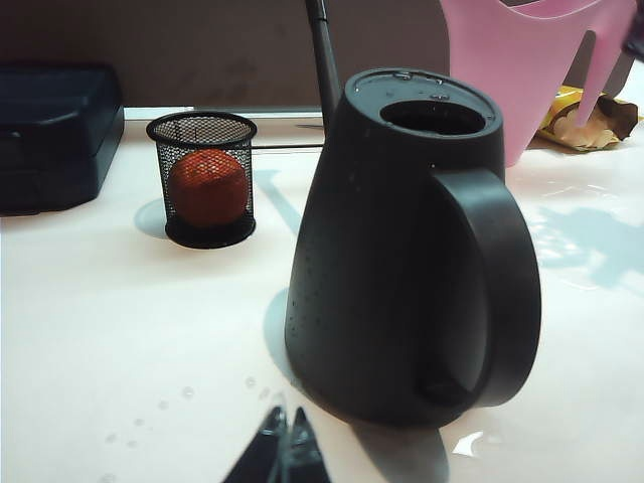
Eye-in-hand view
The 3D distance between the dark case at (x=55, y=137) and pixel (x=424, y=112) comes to 36.2 centimetres.
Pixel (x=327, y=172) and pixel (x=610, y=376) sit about 24.5 centimetres from each other.
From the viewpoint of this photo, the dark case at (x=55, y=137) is 41.3 centimetres away.
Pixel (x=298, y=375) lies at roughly 27.7 centimetres from the camera.
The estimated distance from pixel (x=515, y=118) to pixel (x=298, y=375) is 45.3 centimetres.
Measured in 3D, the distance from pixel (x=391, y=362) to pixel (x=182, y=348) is 15.2 centimetres.
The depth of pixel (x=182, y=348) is 30.1 centimetres.
